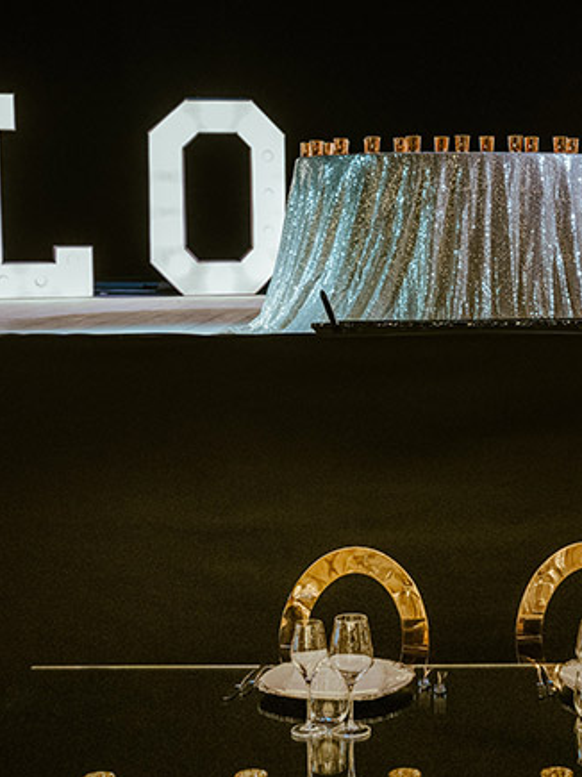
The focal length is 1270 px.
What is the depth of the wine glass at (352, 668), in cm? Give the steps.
Opposite edges: (351, 613), (351, 743)
Real size: about 18.5 cm
Apparent size = 743 - 613 = 130 px
Distance from the camera = focal length * real size / apparent size = 1270 * 18.5 / 130 = 180.7 cm
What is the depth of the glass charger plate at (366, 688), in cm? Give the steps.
Opposite edges: (254, 686), (414, 677)
Real size: about 24.6 cm
Apparent size = sqrt((414 - 254)^2 + (686 - 677)^2) = 160 px
Distance from the camera = focal length * real size / apparent size = 1270 * 24.6 / 160 = 195.3 cm
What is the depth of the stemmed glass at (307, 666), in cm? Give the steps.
Opposite edges: (308, 618), (308, 739)
Real size: about 17.5 cm
Apparent size = 739 - 618 = 121 px
Distance from the camera = focal length * real size / apparent size = 1270 * 17.5 / 121 = 183.7 cm
